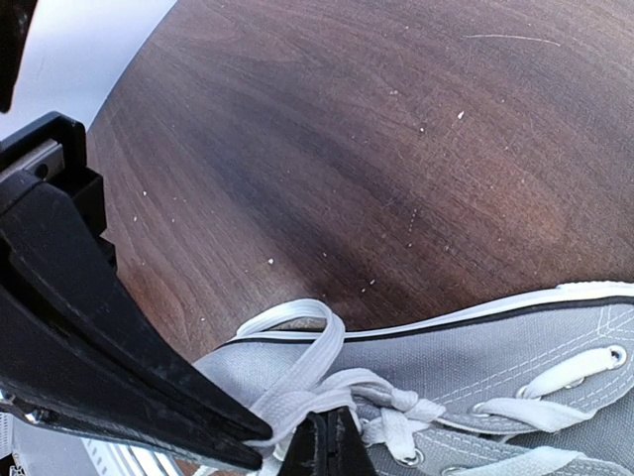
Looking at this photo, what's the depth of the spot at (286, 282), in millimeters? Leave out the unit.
176
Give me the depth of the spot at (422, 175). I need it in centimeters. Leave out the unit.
15.5
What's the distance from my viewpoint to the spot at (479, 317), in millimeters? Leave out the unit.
110
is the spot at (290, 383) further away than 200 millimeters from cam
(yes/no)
no
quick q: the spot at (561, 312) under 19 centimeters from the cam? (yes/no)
yes
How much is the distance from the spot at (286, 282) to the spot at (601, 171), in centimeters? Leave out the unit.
16.9
